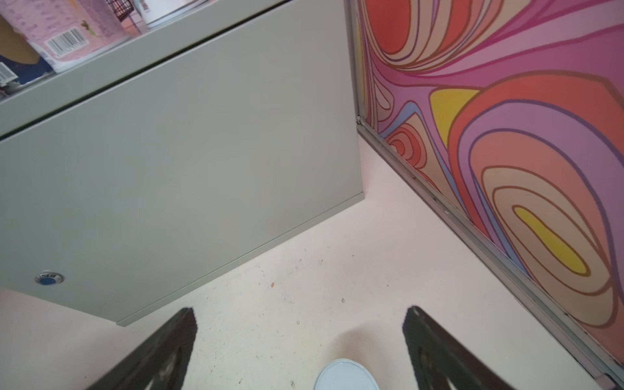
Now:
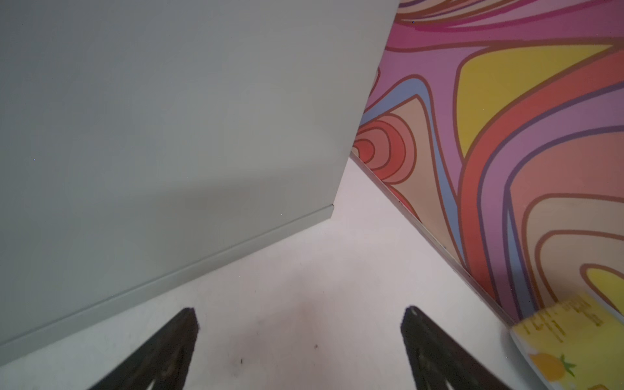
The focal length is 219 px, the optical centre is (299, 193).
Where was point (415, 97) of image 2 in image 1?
[415, 113]
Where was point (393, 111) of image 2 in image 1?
[406, 121]
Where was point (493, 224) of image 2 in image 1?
[471, 187]
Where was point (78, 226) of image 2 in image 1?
[268, 210]
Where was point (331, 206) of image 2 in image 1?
[362, 192]
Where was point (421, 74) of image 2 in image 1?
[413, 100]
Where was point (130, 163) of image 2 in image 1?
[280, 190]
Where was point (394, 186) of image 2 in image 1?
[420, 170]
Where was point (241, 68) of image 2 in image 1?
[305, 157]
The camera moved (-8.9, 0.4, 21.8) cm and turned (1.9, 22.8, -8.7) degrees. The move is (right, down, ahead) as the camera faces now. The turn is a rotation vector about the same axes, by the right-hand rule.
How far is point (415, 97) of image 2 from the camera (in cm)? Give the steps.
In image 1: (415, 113)
Lens distortion: small
Corrected for the turn = (415, 113) rotated by (-1.9, -22.8, 8.7) degrees = (327, 140)
Disparity in x = 327 − 415 = -88 px
Pixels from centre = 327 − 299 = 28 px
Depth = (focal length × move right − pixels from centre × move ahead) ÷ disparity = (219 × (-8.9) − 28 × 21.8) ÷ (-88) = (-1949.1 − 610.4) ÷ (-88) = -2559.5 ÷ (-88) = 29.1 cm
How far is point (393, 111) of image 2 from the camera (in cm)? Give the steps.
In image 1: (406, 121)
Lens distortion: small
Corrected for the turn = (406, 121) rotated by (-1.9, -22.8, 8.7) degrees = (319, 145)
Disparity in x = 319 − 393 = -74 px
Pixels from centre = 319 − 299 = 20 px
Depth = (focal length × move right − pixels from centre × move ahead) ÷ disparity = (219 × (-8.9) − 20 × 21.8) ÷ (-74) = (-1949.1 − 436) ÷ (-74) = -2385.1 ÷ (-74) = 32.2 cm
